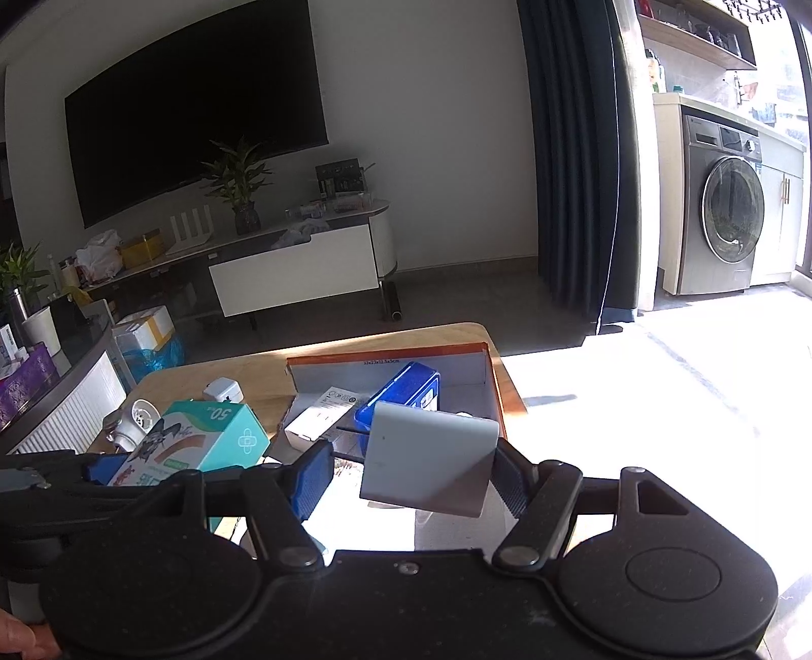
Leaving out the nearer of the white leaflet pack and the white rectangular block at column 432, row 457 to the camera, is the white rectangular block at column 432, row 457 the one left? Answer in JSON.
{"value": "no"}

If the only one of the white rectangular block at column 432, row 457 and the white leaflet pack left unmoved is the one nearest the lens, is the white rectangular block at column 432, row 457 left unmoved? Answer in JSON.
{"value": "yes"}

